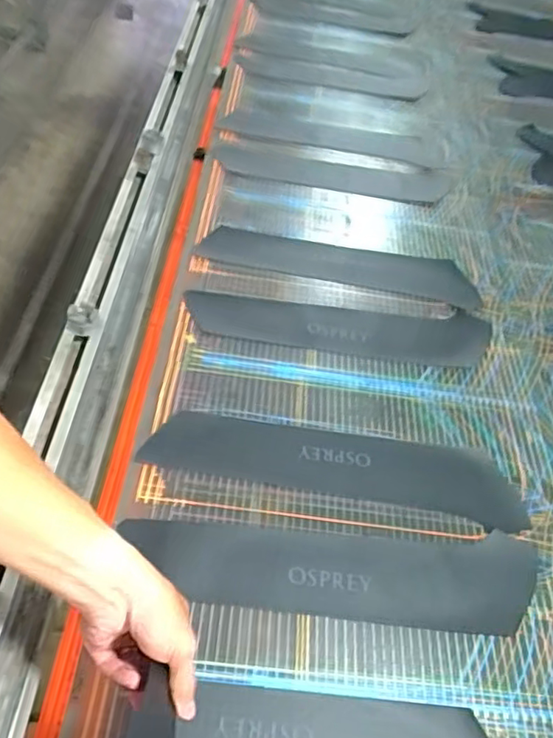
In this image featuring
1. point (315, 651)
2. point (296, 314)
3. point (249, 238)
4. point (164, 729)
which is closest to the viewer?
point (164, 729)

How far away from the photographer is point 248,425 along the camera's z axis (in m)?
0.779

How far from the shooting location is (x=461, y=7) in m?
1.770

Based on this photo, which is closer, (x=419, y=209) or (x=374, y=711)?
(x=374, y=711)

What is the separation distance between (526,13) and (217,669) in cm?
208.6

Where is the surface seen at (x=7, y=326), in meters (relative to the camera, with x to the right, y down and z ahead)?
(-0.907, -0.143, 1.985)

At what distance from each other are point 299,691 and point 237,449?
28.3 cm

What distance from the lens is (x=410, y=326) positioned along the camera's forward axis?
36.67 inches

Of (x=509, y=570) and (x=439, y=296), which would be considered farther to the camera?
(x=439, y=296)

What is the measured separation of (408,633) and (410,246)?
67.0 centimetres

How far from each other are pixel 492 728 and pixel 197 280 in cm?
71.4

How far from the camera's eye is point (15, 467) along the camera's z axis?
0.420 m

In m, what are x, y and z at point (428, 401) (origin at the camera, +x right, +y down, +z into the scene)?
(0.214, 0.045, 0.832)

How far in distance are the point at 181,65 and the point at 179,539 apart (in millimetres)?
1167

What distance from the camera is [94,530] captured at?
1.472 feet

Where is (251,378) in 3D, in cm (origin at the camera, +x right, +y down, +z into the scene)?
(-3.5, 1.4, 82.8)

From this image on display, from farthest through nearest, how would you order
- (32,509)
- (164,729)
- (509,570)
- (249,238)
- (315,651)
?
1. (249,238)
2. (509,570)
3. (315,651)
4. (164,729)
5. (32,509)

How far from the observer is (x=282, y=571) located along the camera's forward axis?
65.7cm

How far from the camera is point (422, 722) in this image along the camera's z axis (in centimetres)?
56.8

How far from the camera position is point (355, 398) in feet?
2.713

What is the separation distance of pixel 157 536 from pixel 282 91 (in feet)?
3.780

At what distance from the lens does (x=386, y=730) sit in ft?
1.846

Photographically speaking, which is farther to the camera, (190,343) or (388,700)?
(190,343)
